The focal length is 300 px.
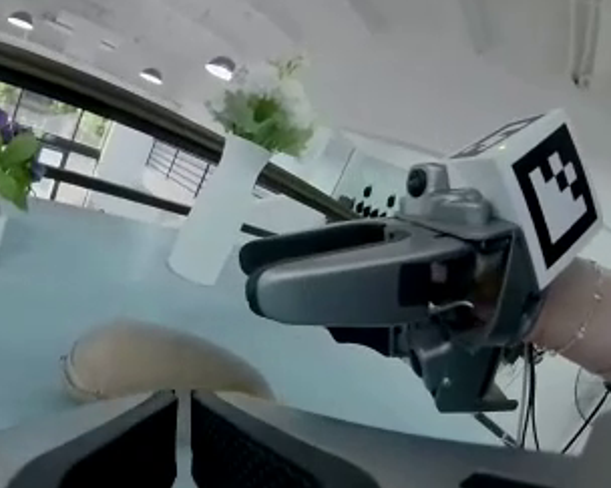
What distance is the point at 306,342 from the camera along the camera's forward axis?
1.589 feet

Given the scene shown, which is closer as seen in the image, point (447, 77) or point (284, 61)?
point (284, 61)

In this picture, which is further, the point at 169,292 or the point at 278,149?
the point at 278,149

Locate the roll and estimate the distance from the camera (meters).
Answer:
(147, 358), 0.175 meters

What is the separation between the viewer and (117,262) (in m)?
0.366

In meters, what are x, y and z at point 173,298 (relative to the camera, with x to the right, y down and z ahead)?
(-0.168, 0.074, 0.369)

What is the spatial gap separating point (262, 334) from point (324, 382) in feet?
0.348

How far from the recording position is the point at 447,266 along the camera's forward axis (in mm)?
138

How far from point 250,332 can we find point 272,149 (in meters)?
0.269

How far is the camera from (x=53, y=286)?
23.3cm

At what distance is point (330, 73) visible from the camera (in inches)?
174.19

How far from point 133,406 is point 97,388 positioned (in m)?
0.106

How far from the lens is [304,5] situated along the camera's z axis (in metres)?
3.648

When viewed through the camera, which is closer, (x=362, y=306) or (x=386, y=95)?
(x=362, y=306)

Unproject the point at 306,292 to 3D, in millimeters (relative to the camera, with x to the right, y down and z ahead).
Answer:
(1, 18, 120)

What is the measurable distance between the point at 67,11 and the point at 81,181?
17.527ft

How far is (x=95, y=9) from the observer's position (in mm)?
3246

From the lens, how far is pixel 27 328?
168mm
